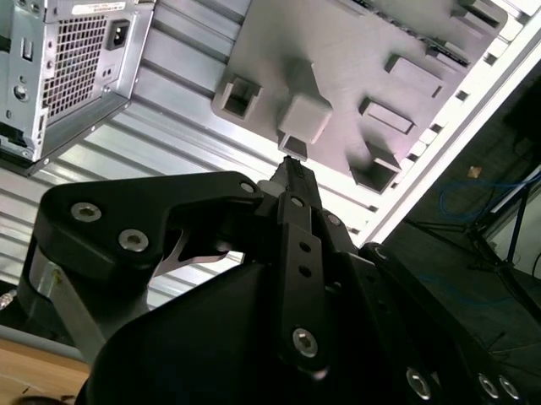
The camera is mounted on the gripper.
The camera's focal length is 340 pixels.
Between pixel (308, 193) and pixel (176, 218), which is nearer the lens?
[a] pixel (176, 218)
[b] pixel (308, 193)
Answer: a
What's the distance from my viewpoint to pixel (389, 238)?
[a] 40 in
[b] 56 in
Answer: b
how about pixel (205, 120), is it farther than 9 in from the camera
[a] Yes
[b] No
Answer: a
